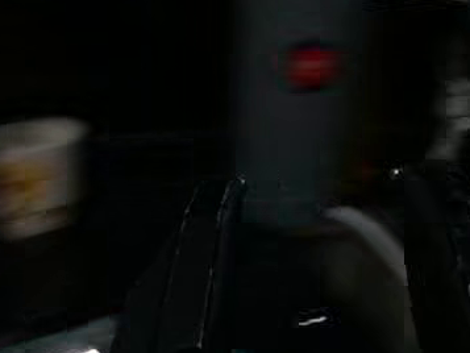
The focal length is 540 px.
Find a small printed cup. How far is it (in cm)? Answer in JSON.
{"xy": [33, 173], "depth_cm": 45.2}
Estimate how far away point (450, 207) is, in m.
0.085
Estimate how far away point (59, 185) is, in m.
0.470
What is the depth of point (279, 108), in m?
0.478
